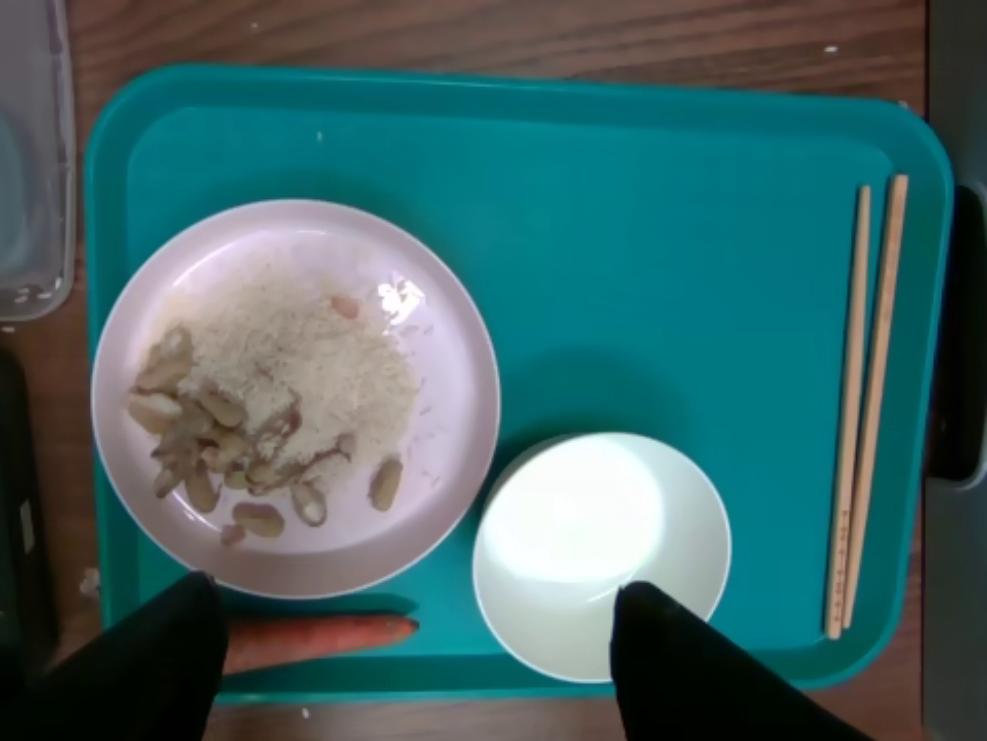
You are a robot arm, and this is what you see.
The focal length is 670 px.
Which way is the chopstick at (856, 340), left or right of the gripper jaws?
Pretty sure it's right.
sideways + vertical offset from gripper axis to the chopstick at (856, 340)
Move 0.223 metres to the right and 0.063 metres down.
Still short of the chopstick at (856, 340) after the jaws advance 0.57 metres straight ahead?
no
